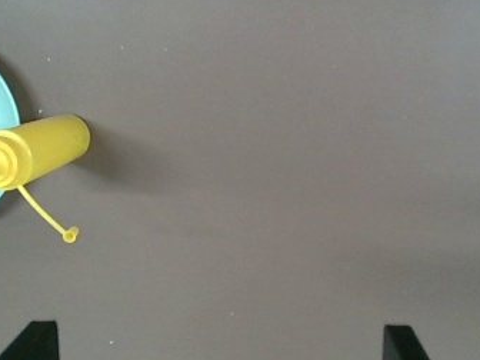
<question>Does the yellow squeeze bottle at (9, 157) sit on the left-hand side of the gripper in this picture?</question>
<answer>yep</answer>
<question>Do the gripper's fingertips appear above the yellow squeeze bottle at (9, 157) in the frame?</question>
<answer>nope</answer>
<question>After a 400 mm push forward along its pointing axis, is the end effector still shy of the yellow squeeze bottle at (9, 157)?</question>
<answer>nope</answer>
